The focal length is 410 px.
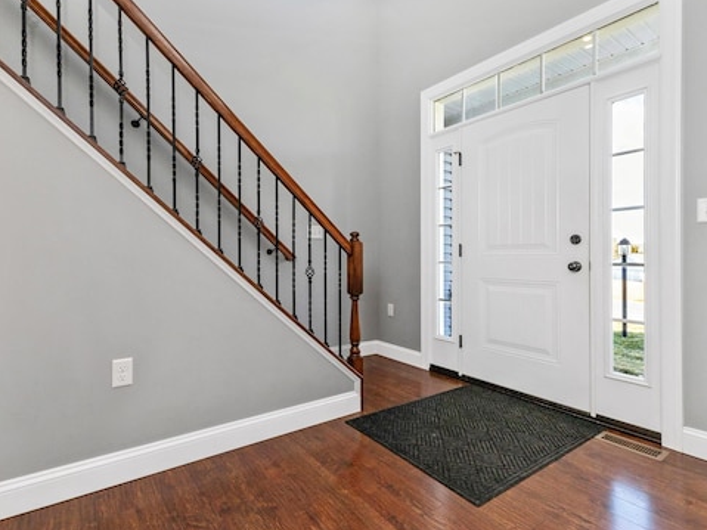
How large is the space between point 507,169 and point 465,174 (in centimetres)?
36

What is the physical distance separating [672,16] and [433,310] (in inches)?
91.7

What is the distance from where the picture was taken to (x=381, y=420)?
2.47 m

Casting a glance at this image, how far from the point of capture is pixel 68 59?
96.9 inches

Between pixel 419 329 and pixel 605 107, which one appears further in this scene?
pixel 419 329

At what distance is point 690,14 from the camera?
1959 millimetres

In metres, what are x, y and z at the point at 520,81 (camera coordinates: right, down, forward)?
(1.14, -1.25, 2.78)

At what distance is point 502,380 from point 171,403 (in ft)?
7.04

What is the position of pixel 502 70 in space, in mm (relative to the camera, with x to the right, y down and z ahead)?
(1039, -1361, 2846)

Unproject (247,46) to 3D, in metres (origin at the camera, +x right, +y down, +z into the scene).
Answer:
(-0.83, -1.71, 3.18)

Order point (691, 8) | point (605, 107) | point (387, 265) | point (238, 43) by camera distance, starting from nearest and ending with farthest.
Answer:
point (691, 8) < point (605, 107) < point (238, 43) < point (387, 265)

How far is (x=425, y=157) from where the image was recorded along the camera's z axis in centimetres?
348

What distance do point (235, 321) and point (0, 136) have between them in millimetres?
1204

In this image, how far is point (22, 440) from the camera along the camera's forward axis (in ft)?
5.31

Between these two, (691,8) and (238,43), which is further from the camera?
(238,43)

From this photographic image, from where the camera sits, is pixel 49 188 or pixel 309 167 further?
pixel 309 167

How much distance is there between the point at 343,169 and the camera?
12.3ft

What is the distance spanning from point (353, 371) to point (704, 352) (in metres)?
1.79

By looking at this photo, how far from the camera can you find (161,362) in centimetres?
192

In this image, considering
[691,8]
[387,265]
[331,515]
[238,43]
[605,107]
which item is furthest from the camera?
[387,265]

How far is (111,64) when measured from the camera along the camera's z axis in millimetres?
2648

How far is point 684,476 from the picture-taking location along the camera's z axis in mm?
1843

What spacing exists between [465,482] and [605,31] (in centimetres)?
252
